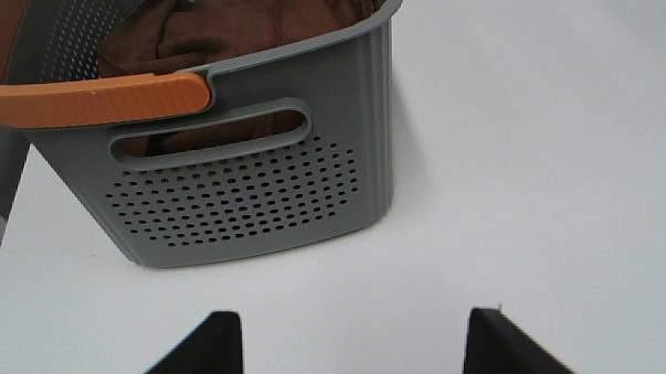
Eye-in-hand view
the grey perforated basket near column 255, row 191 lateral displacement	Left: 6.2 centimetres
the orange handle near column 105, row 97 lateral displacement	Left: 12.7 centimetres
the towel near column 238, row 21 lateral displacement	Left: 8.7 centimetres
estimated depth of the orange handle near column 105, row 97	28.9 centimetres
